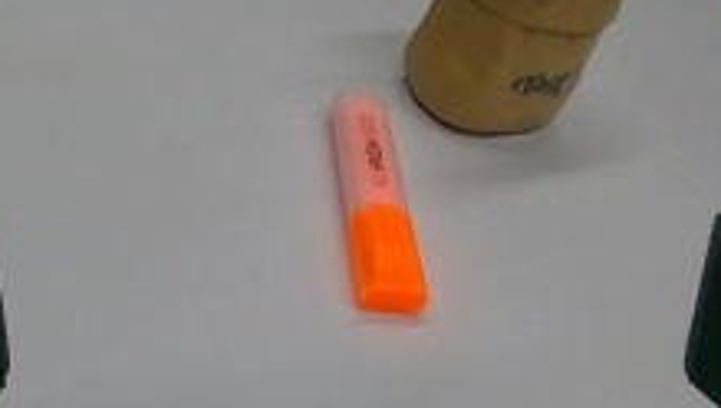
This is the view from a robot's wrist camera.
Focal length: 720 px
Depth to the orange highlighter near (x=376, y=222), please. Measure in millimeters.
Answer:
265 mm
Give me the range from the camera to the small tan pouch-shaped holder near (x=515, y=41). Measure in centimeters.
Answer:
32.0 cm
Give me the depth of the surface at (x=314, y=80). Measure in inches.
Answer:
14.0 in
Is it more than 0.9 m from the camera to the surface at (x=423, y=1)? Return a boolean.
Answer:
False
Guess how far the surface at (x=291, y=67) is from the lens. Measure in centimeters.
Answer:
35.8 cm
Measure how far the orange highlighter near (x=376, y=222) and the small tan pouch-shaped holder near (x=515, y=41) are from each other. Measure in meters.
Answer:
0.113 m
